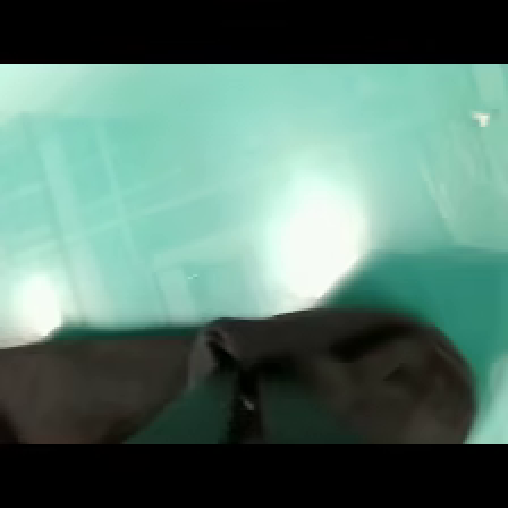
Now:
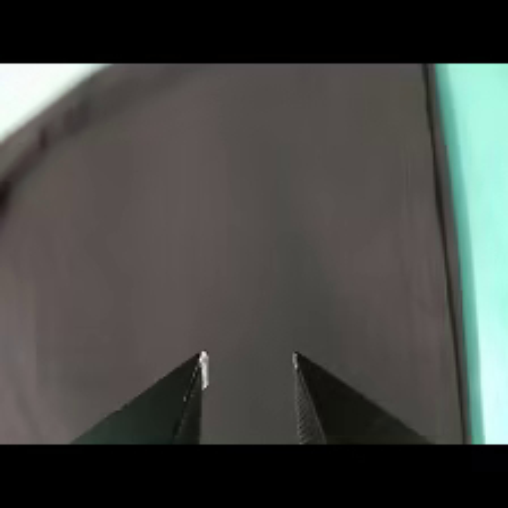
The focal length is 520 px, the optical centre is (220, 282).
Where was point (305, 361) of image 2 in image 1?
on the gripper
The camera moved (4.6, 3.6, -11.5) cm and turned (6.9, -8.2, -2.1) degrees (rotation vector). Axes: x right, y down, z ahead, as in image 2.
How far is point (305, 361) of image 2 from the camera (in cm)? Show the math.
Same point in image 1: it moves with the camera, so can't triangulate
Depth: about 15.8 cm
